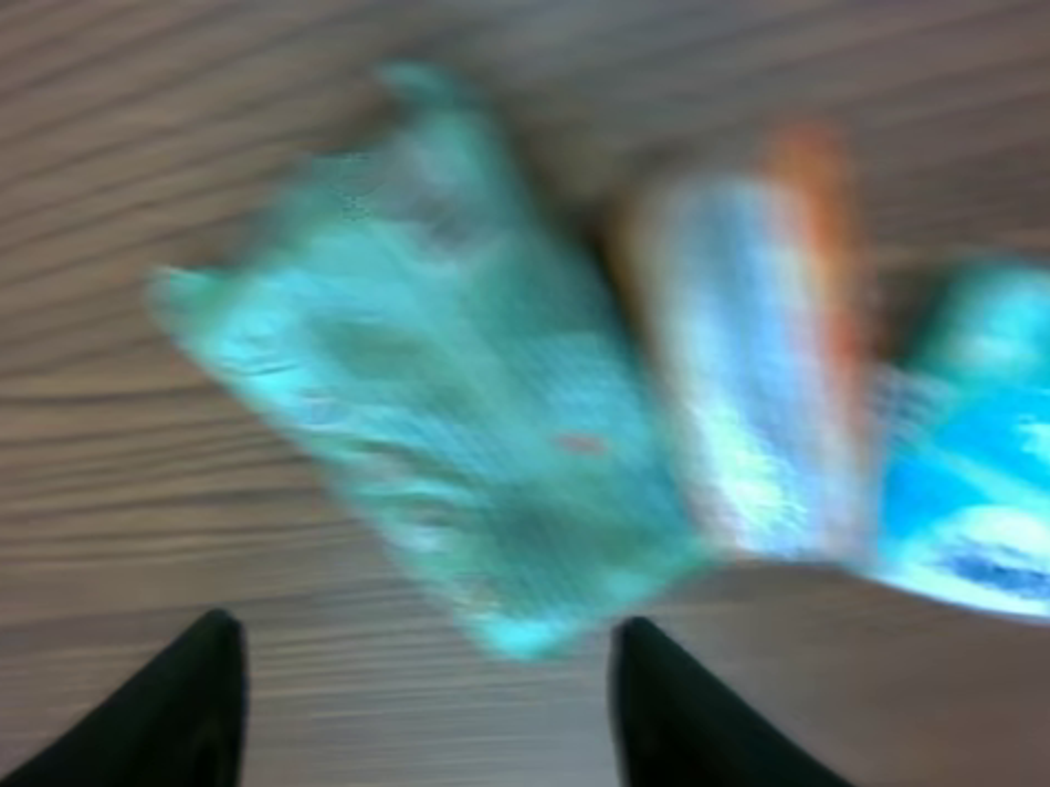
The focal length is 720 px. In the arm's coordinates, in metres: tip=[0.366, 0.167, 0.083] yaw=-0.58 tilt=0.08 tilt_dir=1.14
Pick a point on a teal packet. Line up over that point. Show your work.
Teal packet: pixel (405, 328)
Where the gripper would land: (451, 455)
Gap right in the image ≈ -0.009 m
Gap up in the image ≈ 0.028 m
Image right, in the arm's axes = (cos(yaw), sin(yaw)) = (cos(-0.58), sin(-0.58)) = (0.836, -0.548)
Image up, in the arm's axes = (-sin(yaw), cos(yaw)) = (0.548, 0.836)
Move = gap right * image right + gap up * image up = -0.009 * (0.836, -0.548) + 0.028 * (0.548, 0.836) = (0.008, 0.028) m
Goal = tip + move = (0.366, 0.167) + (0.008, 0.028) = (0.374, 0.195) m
Length of the move = sqrt(0.008^2 + 0.028^2) = 0.029 m
Lined up before the move (within 0.02 m)? 0.029 >= 0.02, so no
